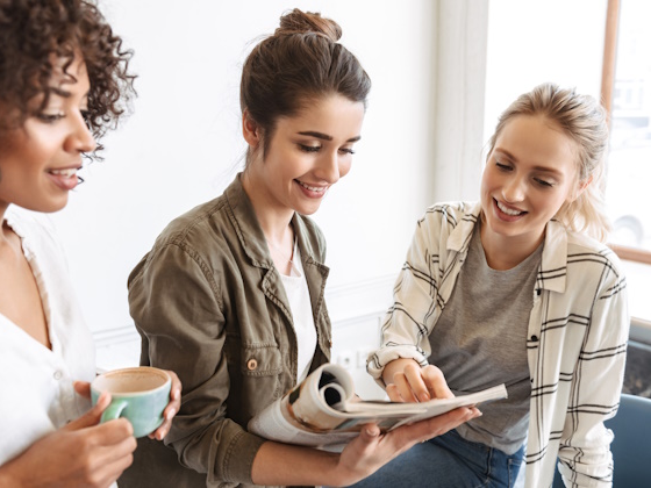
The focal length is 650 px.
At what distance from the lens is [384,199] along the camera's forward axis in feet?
9.23

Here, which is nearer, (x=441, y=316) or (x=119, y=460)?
(x=119, y=460)

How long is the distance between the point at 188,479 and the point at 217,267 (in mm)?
432

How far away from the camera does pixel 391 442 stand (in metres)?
1.07

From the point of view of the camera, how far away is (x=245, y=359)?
1202 mm

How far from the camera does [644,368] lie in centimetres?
244

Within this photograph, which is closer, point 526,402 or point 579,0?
point 526,402

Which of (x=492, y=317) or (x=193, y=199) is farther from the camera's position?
(x=193, y=199)

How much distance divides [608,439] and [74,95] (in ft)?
4.32

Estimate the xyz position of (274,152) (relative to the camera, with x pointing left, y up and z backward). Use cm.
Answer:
(10, 18, -125)

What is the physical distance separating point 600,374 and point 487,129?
1498mm

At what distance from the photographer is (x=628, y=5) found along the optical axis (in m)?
2.72

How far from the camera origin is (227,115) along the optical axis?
7.39ft

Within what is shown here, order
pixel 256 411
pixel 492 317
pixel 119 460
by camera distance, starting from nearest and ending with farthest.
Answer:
pixel 119 460, pixel 256 411, pixel 492 317

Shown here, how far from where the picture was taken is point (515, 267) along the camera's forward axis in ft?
4.95

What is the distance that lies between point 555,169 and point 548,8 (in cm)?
157

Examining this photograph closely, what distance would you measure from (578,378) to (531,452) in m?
0.20

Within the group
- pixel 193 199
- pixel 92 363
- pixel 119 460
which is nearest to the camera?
pixel 119 460

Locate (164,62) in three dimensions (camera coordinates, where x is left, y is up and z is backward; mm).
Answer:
(517, 584, -2074)

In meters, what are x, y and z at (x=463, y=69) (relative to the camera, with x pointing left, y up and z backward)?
(-0.57, 0.73, -2.74)

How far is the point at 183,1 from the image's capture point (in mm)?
2078

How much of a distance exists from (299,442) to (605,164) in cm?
100

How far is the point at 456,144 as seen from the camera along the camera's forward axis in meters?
2.84
